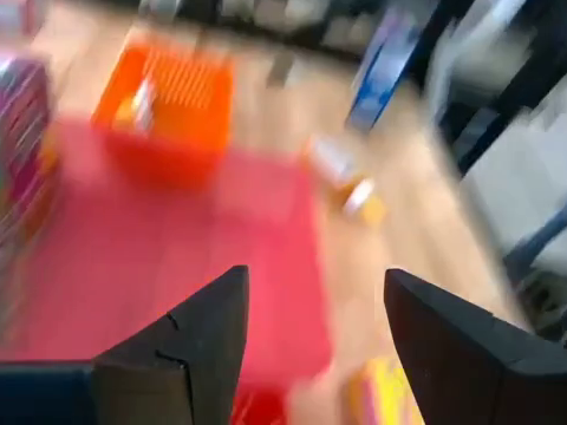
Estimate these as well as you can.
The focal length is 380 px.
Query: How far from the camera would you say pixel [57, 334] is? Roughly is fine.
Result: 25 cm.
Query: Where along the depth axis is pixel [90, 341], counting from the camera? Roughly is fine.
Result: 26 cm.
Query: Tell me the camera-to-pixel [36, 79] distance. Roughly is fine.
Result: 23 cm.
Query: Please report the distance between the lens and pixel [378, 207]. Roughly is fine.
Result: 40 cm.
